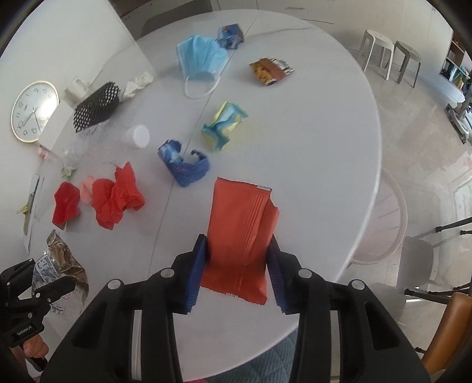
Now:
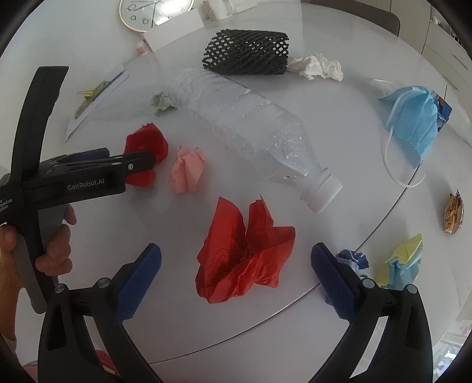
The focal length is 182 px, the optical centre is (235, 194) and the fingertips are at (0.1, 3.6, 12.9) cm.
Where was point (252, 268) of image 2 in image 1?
[115, 191]
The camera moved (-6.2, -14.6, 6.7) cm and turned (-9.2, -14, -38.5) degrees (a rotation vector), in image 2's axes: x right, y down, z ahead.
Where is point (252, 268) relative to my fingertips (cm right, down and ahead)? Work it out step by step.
Match in image 1: (115, 191)
Lens distortion: too large to triangulate
Depth by eye ~ 11.6 cm
Right of the camera ~ 1.1 cm
Down from the camera ~ 5.0 cm
Offset = (right, down, depth) - fingertips = (1.1, 5.0, 11.6) - (0.1, 3.6, 12.9) = (1.0, 1.4, -1.3) cm
Would the fingertips close on that exact spot? yes
